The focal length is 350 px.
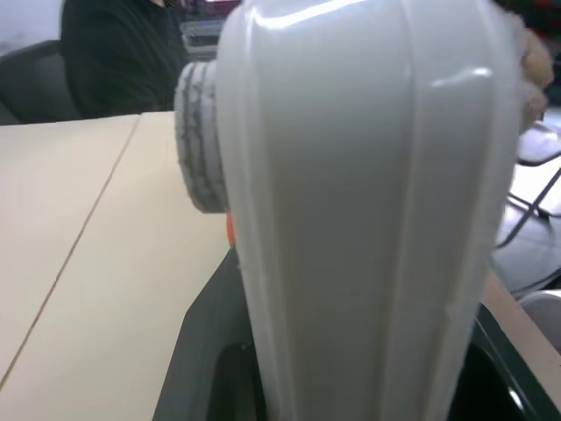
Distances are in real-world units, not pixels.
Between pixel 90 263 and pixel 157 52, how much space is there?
65.3cm

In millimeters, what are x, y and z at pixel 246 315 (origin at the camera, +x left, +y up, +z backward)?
(6, -18, -61)

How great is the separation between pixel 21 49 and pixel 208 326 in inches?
39.76

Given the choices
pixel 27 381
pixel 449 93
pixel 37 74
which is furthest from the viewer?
pixel 37 74

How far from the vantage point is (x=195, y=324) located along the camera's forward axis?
63mm

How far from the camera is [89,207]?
39.5 centimetres

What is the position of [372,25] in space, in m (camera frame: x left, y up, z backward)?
(-0.014, 0.029, -0.054)

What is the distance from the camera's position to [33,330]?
27.5 centimetres

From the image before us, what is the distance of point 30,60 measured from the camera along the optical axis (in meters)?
0.79

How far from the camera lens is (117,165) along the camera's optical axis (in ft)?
1.55

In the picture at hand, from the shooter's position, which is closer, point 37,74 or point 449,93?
point 449,93

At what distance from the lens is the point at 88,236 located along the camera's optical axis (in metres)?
0.36

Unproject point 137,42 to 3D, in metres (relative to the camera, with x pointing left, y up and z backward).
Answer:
(0.336, 0.397, -0.801)

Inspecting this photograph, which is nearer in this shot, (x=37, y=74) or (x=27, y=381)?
(x=27, y=381)

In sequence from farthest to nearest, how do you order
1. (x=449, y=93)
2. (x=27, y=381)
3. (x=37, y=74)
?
(x=37, y=74), (x=27, y=381), (x=449, y=93)

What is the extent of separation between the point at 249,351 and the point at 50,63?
984mm

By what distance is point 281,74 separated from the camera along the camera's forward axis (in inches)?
2.07

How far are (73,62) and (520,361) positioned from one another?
0.98m

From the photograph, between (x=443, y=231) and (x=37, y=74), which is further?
(x=37, y=74)

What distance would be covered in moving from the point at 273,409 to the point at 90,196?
0.42 metres

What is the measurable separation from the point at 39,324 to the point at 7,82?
0.77 m

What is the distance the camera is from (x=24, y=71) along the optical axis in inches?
31.64

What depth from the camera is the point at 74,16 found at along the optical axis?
0.78m
